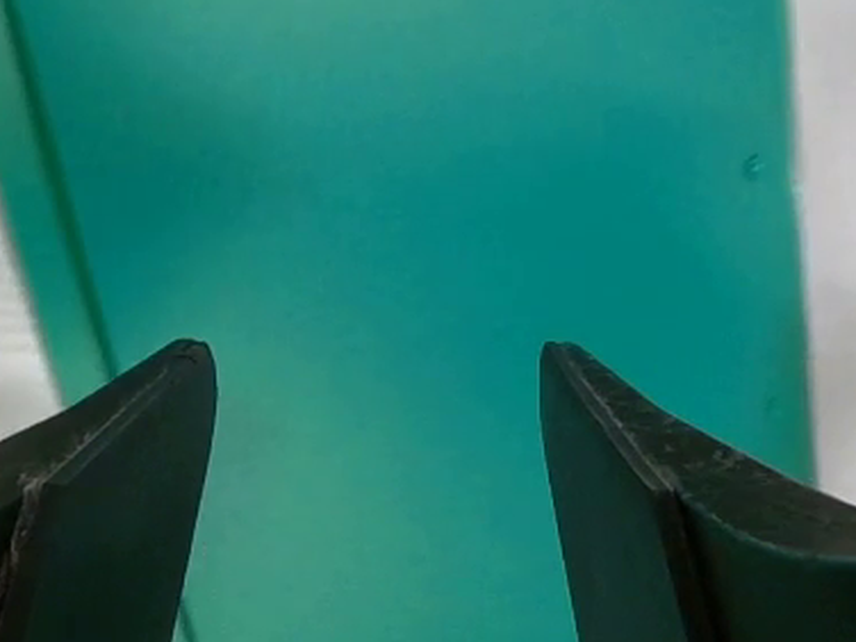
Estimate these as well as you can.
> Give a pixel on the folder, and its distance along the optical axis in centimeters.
(404, 92), 22.0 centimeters
